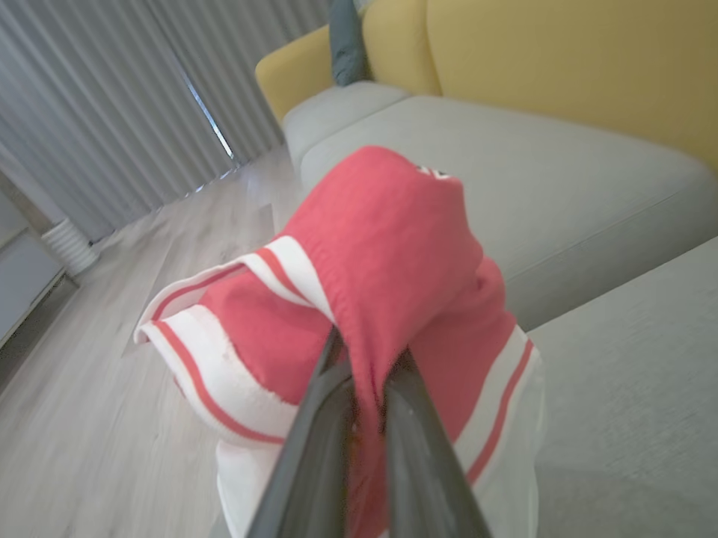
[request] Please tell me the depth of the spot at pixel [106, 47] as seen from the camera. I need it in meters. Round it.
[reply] 2.82 m
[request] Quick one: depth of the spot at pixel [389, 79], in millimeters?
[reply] 1871 mm
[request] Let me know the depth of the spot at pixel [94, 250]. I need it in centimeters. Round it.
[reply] 313 cm
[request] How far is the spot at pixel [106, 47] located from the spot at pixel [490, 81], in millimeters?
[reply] 3147 mm
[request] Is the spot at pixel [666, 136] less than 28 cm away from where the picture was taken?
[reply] no
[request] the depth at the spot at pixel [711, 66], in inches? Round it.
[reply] 19 in
